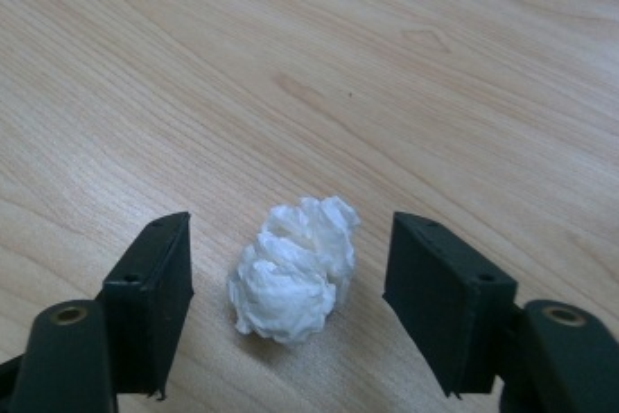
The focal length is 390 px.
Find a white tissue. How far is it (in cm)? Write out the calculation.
Position in the image: (287, 282)
Opposite edges: (255, 331), (343, 202)
Size in pixels = √((343 - 255)² + (331 - 202)²) = 156 px
True size ≈ 3.7 cm
Distance from the camera = focal length · true size / size in pixels = 390 · 3.7 / 156 = 9.2 cm
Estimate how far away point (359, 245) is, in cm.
12.5
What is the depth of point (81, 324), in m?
0.06
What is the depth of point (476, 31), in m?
0.17
